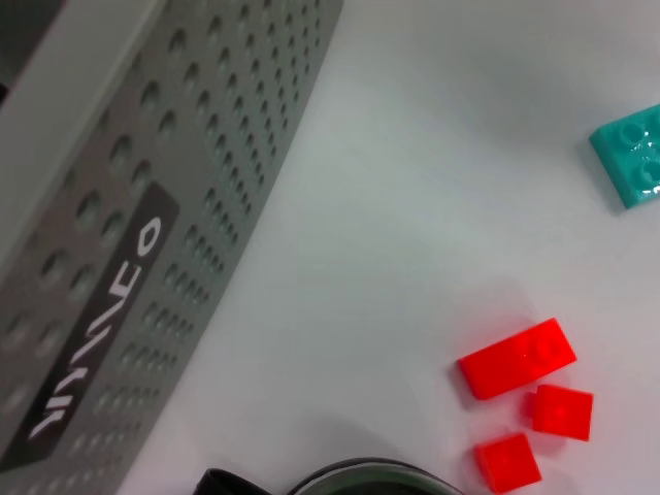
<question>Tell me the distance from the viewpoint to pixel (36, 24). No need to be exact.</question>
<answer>10 inches.</answer>
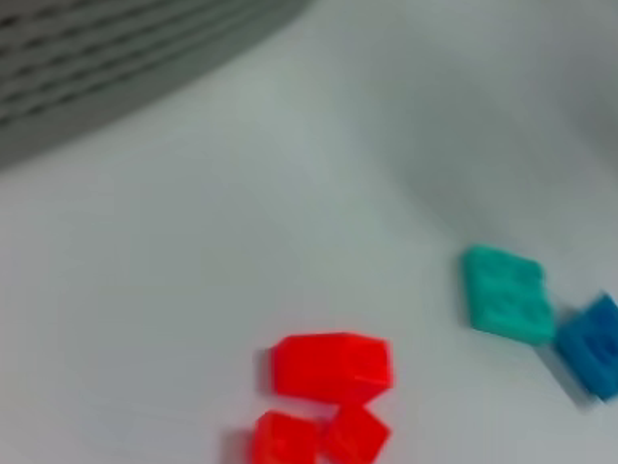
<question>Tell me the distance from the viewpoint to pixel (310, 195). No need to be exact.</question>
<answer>13 inches.</answer>
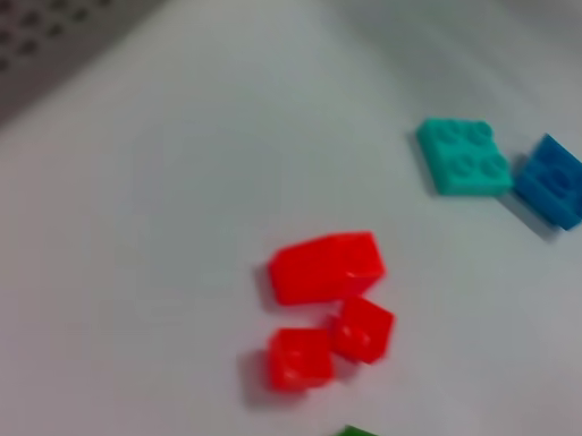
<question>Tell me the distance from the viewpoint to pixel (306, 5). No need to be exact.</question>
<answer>12 inches.</answer>
